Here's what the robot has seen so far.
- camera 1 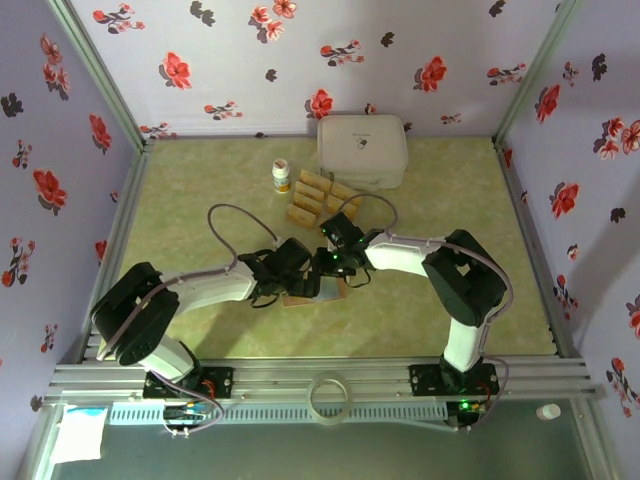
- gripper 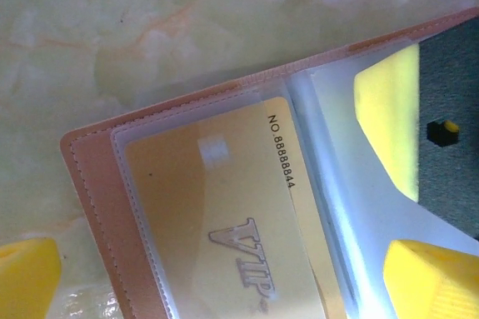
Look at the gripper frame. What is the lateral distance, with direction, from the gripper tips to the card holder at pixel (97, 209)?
4.1cm to the left
